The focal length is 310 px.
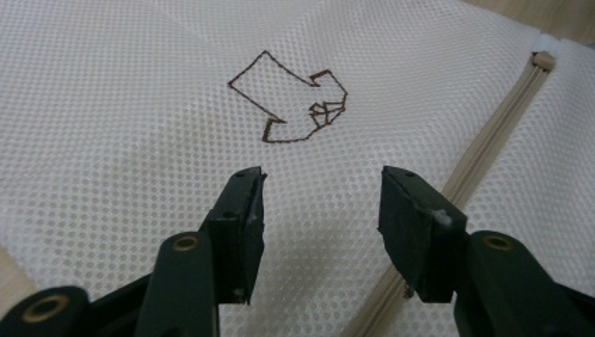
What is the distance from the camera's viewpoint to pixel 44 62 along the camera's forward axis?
0.177 meters

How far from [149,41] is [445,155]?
0.187 m

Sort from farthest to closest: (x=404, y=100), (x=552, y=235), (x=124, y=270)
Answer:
1. (x=404, y=100)
2. (x=552, y=235)
3. (x=124, y=270)

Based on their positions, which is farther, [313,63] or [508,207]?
[313,63]

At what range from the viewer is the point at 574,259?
0.136 meters

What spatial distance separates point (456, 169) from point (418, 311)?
0.244 ft

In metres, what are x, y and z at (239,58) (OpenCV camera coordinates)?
(-0.035, -0.067, 0.185)

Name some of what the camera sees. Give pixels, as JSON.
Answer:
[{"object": "zipper", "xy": [484, 162]}]

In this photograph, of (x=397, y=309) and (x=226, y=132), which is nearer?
(x=397, y=309)

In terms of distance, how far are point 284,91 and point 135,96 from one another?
8.3 cm

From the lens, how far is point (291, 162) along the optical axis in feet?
0.509

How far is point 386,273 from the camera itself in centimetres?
12.9

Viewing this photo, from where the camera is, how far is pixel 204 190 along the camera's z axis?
0.478 ft

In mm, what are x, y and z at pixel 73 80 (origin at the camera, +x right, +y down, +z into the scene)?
(-127, -50, 172)

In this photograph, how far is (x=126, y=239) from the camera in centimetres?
13.2

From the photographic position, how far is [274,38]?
191 millimetres

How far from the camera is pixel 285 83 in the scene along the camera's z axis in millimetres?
178

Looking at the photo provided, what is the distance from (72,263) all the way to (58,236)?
0.046ft
